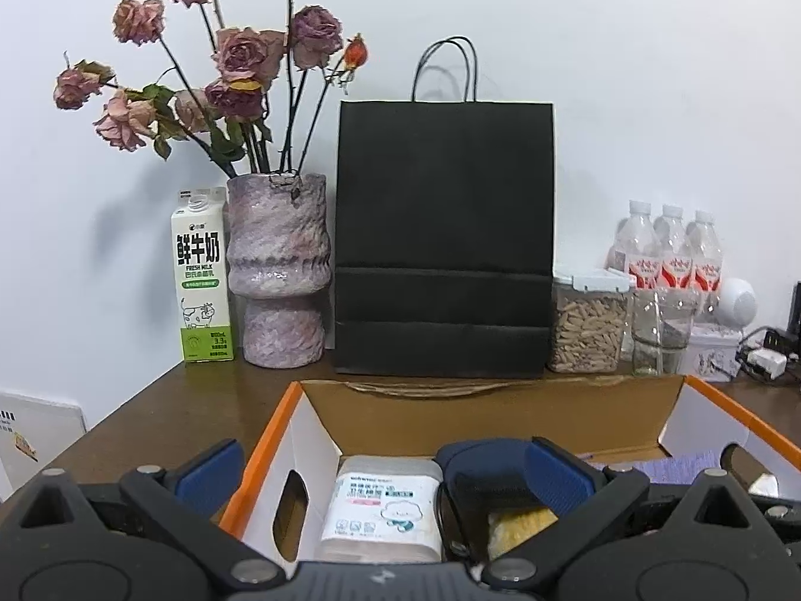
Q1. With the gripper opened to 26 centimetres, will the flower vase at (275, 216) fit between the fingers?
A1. Yes.

